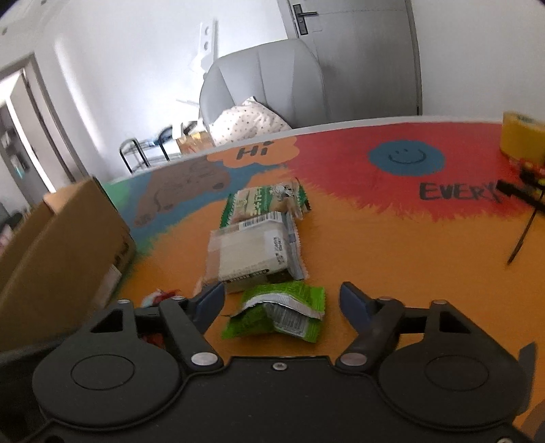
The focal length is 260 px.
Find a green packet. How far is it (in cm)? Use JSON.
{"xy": [292, 308], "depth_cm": 13.9}
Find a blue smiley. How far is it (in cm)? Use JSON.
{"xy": [402, 157], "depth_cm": 27.4}
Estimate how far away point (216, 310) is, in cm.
12.2
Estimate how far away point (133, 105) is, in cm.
181.4
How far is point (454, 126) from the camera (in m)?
0.309
